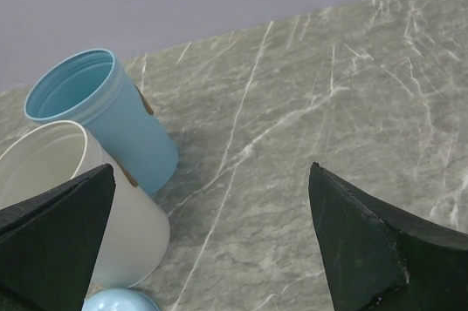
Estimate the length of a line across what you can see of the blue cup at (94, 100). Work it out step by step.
Actual size ≈ 17.9 cm
Endpoints: (48, 71), (177, 153)
Size in the image = √((177 - 48)² + (153 - 71)²) = 153 px
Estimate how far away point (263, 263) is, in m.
0.324
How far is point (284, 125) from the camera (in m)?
0.427
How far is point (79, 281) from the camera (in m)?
0.115
